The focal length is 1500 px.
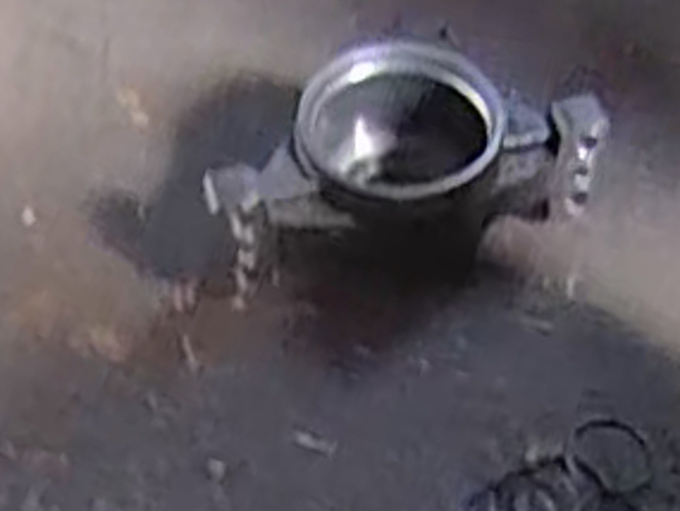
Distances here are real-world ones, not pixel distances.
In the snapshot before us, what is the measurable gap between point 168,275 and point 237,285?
4.4 cm

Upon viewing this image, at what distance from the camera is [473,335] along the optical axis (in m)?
0.87

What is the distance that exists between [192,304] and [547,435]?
0.22m

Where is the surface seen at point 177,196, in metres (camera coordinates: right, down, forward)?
(-0.100, -0.036, 0.938)

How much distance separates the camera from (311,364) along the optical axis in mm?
859

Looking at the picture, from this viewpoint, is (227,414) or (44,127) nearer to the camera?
(227,414)

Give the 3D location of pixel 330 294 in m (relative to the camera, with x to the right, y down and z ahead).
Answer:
(-0.005, 0.023, 0.896)

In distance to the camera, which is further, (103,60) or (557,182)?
(103,60)

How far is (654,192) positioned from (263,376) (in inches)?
11.26

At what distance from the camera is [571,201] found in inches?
35.90

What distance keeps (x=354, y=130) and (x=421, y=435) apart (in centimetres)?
19.8

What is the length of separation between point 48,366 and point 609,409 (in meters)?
0.32

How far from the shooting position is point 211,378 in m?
0.86

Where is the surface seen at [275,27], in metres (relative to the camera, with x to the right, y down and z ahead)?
(-0.046, -0.165, 1.091)

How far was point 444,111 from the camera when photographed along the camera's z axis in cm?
93.3

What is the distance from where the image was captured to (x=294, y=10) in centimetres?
110.6

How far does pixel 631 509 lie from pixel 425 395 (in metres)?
0.13

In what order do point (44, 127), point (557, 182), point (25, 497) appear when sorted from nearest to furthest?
point (25, 497), point (557, 182), point (44, 127)

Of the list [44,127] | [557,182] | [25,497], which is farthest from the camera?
[44,127]

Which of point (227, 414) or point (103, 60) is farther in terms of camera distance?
point (103, 60)

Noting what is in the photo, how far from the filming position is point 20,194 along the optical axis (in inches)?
37.28

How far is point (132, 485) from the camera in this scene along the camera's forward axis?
0.81 metres

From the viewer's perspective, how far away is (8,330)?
0.87m
